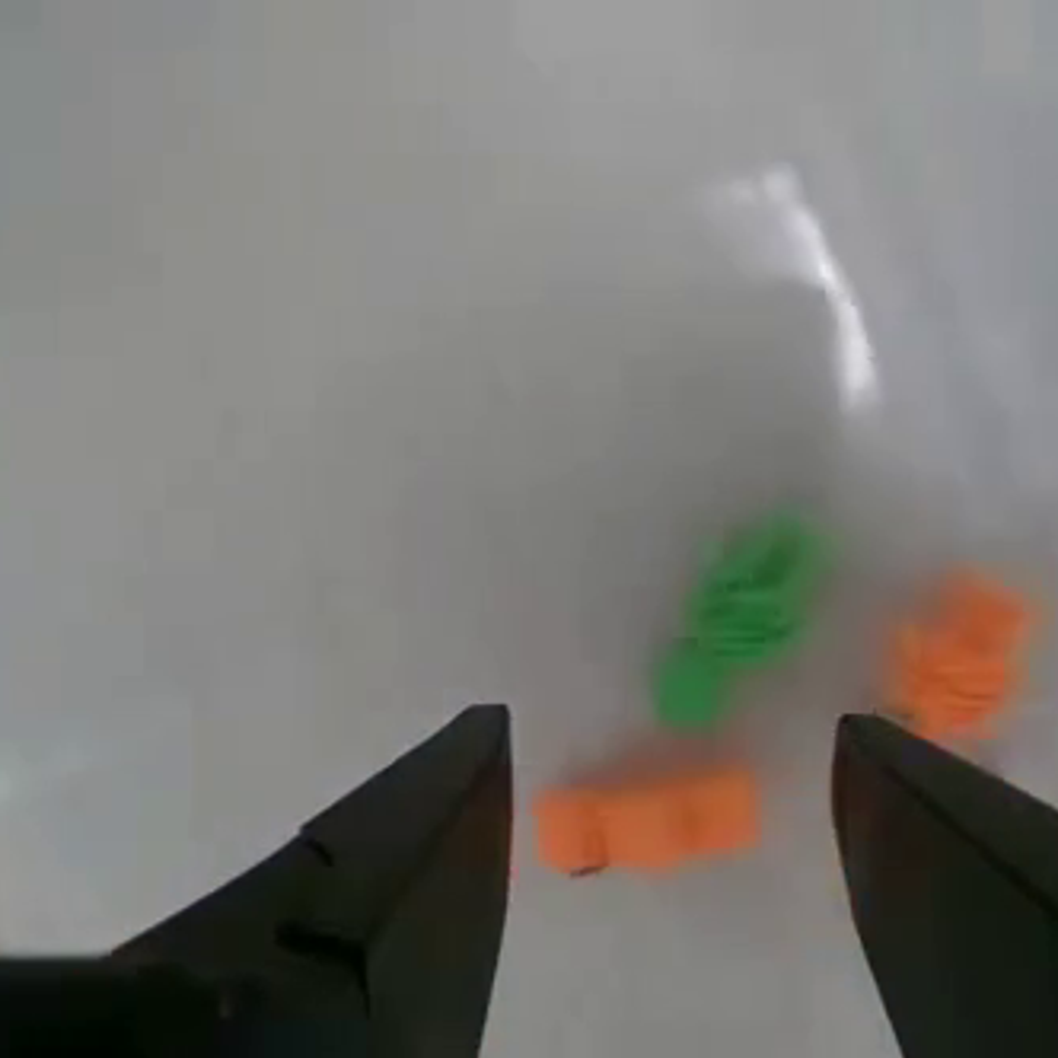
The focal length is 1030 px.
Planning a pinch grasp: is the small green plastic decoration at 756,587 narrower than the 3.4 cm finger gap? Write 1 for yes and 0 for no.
1

